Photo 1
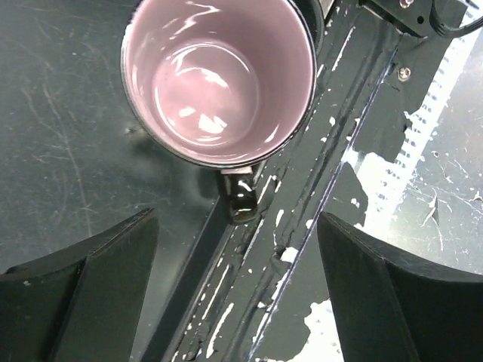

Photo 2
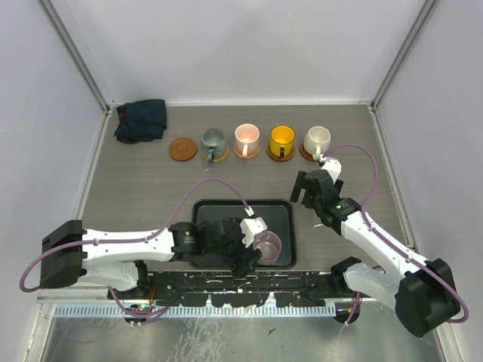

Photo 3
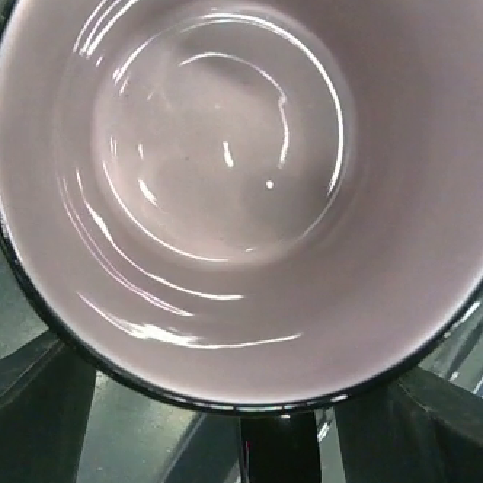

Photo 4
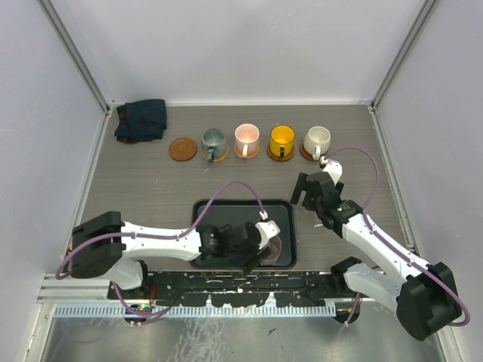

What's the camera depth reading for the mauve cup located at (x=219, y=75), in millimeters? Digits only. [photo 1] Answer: 194
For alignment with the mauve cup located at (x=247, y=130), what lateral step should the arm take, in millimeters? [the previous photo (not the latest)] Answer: right by 8
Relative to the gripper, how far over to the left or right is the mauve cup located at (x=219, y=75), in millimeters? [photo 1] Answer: left by 12
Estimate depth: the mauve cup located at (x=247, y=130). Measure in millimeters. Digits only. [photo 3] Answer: 117
